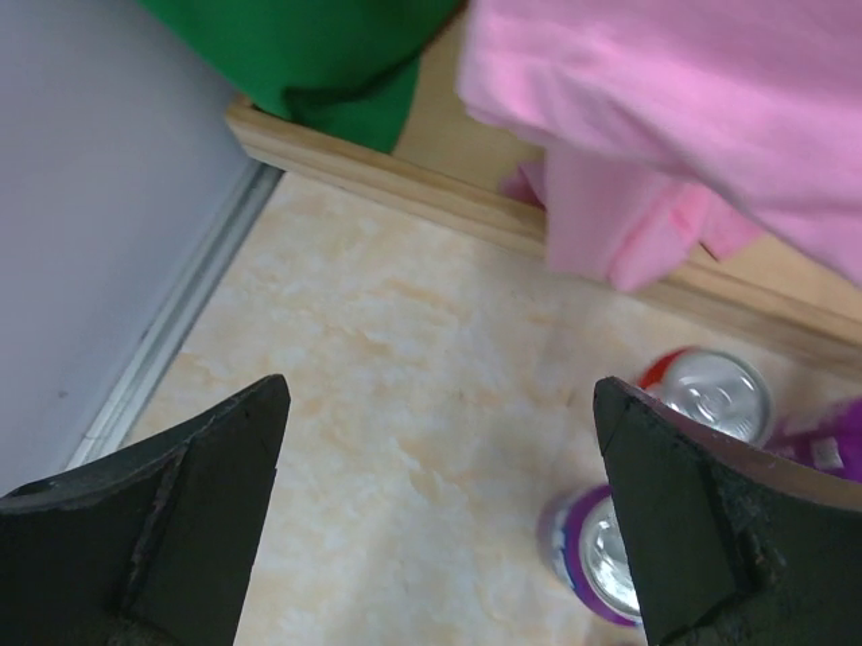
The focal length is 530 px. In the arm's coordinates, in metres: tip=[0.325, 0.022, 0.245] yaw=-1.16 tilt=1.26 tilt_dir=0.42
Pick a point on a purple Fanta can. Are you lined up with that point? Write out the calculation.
Purple Fanta can: pixel (822, 440)
Going straight down, the gripper lands at: (454, 476)
Error right in the image ≈ 0.193 m
Error up in the image ≈ 0.008 m
Image right, in the arm's axes = (cos(yaw), sin(yaw)) = (cos(-1.16), sin(-1.16)) = (0.399, -0.917)
Image up, in the arm's axes = (-sin(yaw), cos(yaw)) = (0.917, 0.399)
Move = error right × image right + error up × image up = 0.193 × (0.399, -0.917) + 0.008 × (0.917, 0.399) = (0.084, -0.174) m
Goal = tip + move = (0.325, 0.022) + (0.084, -0.174) = (0.409, -0.152) m
Distance to move = √(0.084² + (-0.174)²) = 0.193 m
Lined up (within 0.02 m)? 0.193 ≥ 0.02, so no
